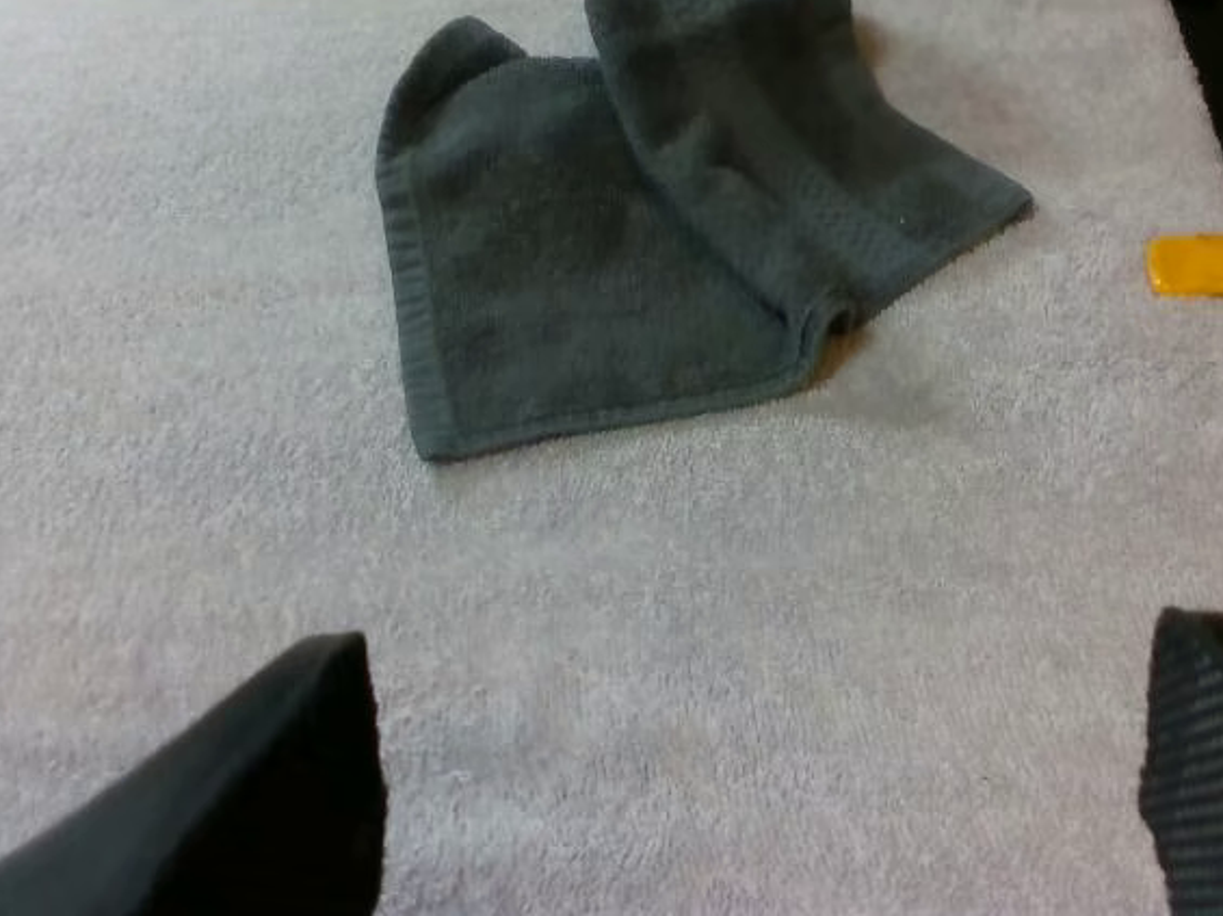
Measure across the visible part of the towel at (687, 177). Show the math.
Real size ≈ 20.0 cm
Edge pixels: (397, 304), (879, 94)
Apparent size = √((879 - 397)² + (304 - 94)²) = 526 px
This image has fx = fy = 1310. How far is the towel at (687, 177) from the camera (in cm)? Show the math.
Depth = focal length × real size / apparent size = 1310 × 20.0 / 526 = 49.8 cm
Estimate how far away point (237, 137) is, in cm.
57.7
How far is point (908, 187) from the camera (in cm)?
47.8
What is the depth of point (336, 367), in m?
0.472
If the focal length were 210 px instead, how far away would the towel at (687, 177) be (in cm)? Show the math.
Depth = focal length × real size / apparent size = 210 × 20.0 / 526 = 8.0 cm
